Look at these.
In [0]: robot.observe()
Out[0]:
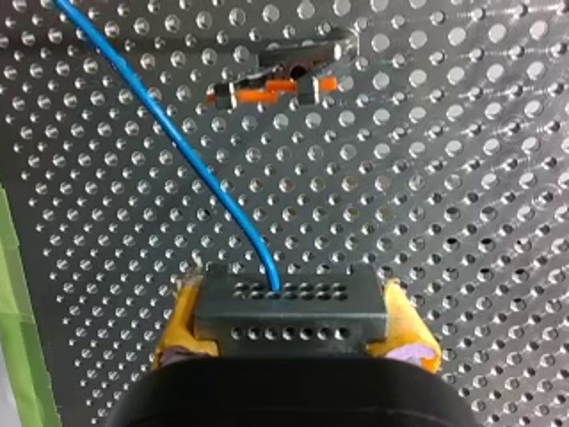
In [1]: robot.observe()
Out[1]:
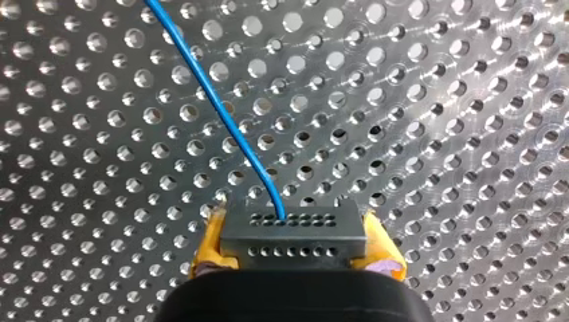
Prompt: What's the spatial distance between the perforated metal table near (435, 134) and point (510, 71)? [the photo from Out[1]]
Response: approx. 4.6 centimeters

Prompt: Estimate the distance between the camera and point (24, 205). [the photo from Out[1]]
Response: approx. 24.8 centimeters

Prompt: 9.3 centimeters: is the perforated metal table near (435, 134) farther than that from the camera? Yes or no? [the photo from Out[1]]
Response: yes

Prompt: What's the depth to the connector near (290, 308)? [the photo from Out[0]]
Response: approx. 12.3 centimeters

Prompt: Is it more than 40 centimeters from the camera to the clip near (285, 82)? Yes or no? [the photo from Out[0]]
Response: no

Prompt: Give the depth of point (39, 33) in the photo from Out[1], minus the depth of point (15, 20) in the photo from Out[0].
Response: -13.5 centimeters

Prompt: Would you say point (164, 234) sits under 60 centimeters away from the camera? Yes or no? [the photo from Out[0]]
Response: yes

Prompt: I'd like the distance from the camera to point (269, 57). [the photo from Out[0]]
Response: approx. 19.2 centimeters

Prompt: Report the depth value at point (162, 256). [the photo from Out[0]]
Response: approx. 38.1 centimeters

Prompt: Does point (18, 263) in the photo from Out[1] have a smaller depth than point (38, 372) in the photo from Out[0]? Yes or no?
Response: yes

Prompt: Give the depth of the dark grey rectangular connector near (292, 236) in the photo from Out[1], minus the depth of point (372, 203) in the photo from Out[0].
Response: -20.9 centimeters

